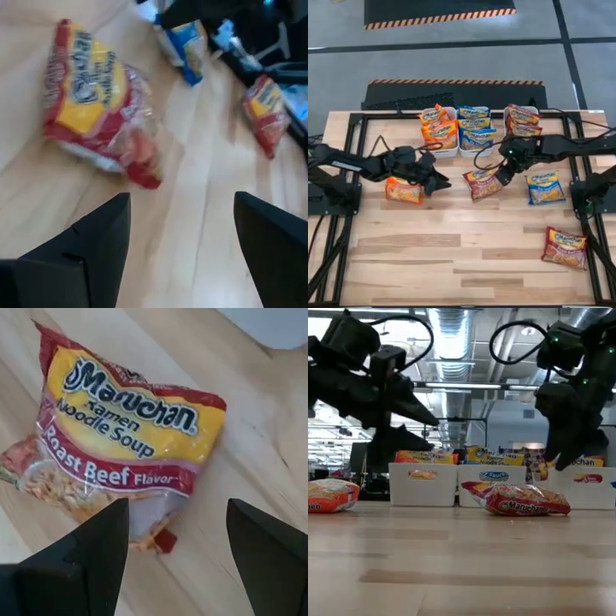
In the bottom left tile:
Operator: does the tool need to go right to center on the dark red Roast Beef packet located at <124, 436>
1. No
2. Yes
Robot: 1.
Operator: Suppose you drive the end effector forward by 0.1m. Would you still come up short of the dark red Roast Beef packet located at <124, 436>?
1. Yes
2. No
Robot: 2.
